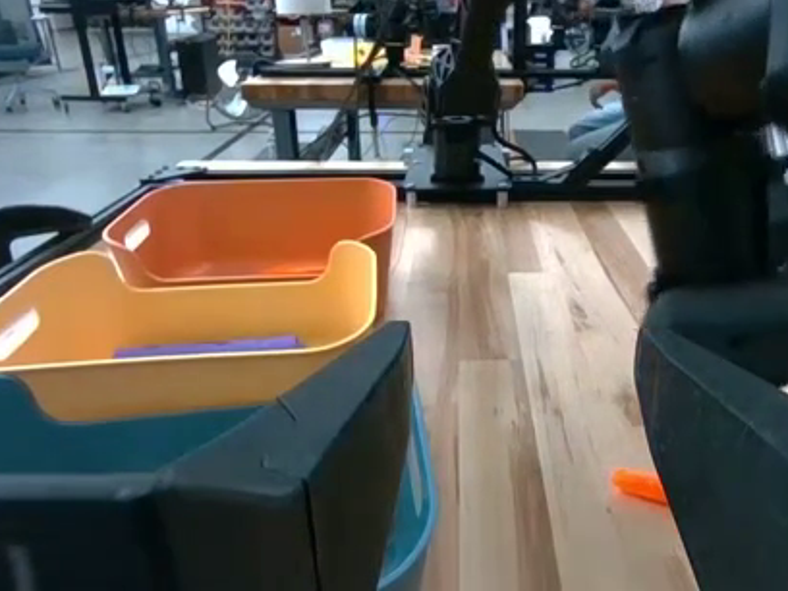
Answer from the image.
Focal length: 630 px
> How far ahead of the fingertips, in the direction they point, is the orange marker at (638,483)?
That'd be 0.171 metres.
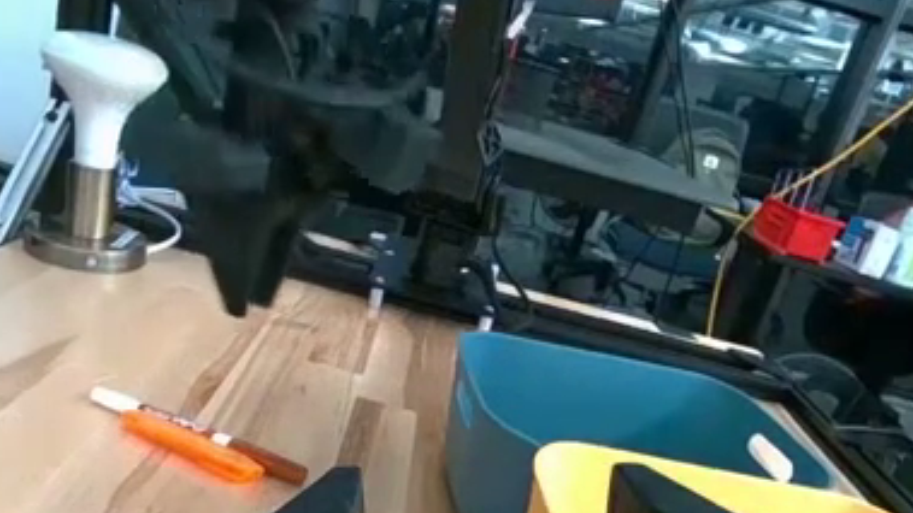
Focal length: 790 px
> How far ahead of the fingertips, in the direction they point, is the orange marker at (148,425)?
That'd be 0.299 metres.
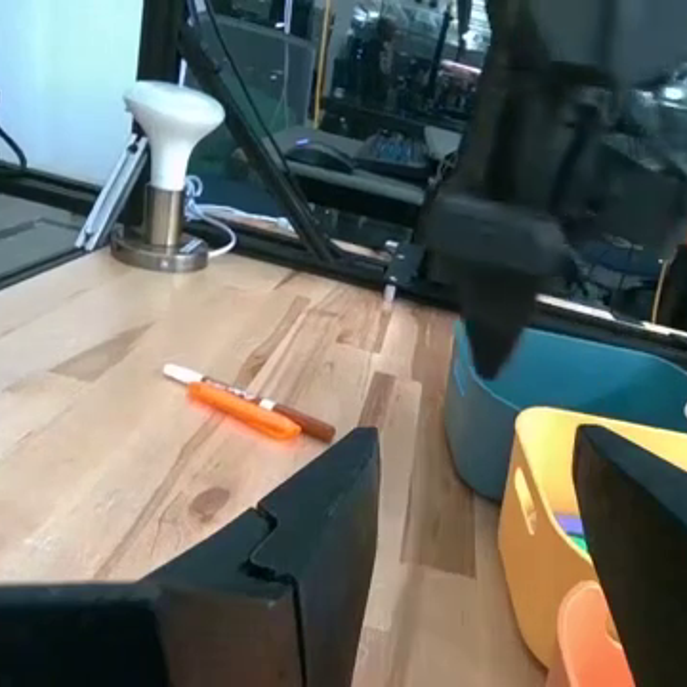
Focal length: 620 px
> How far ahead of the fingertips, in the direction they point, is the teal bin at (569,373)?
That'd be 0.381 metres.
